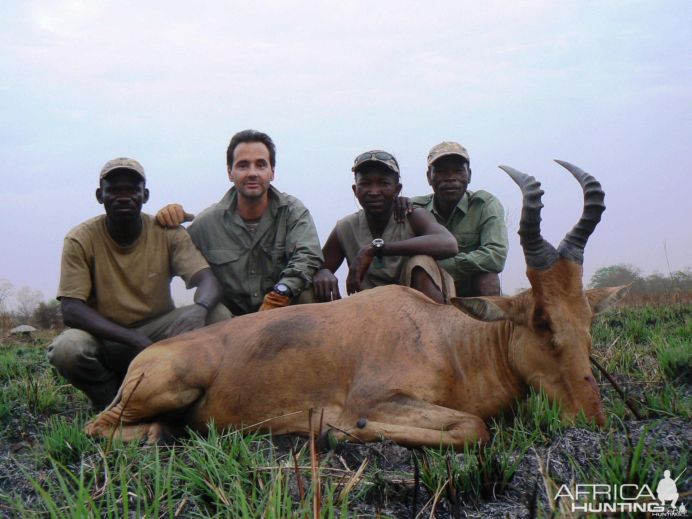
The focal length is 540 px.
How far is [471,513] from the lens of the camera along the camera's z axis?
91.2 inches

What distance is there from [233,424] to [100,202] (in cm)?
294

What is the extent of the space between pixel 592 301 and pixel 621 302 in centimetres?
827

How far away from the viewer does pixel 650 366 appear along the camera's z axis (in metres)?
4.83

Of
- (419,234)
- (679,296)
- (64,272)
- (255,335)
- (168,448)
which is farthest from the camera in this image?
(679,296)

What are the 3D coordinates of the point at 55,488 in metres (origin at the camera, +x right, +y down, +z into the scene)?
(-1.49, 1.18, 2.79)

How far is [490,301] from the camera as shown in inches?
150

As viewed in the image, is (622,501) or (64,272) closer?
(622,501)

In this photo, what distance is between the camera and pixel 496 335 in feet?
13.2

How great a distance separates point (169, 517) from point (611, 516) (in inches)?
69.3

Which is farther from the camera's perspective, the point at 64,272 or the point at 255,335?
the point at 64,272

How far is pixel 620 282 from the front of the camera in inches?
810

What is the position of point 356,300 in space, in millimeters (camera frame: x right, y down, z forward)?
(86, 335, 4469)

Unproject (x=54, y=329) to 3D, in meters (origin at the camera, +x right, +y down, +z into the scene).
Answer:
(-7.97, 1.92, 14.83)

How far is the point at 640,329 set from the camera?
6.41 metres

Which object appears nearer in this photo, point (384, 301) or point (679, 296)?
point (384, 301)

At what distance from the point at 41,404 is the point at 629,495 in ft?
15.6

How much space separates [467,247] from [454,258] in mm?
722

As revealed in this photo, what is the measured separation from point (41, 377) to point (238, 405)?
3442 millimetres

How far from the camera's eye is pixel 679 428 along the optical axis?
2.79m

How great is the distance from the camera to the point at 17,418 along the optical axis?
466 centimetres

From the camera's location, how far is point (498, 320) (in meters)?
3.88

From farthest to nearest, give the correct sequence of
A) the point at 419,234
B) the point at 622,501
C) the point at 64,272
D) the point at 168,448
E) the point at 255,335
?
1. the point at 419,234
2. the point at 64,272
3. the point at 255,335
4. the point at 168,448
5. the point at 622,501
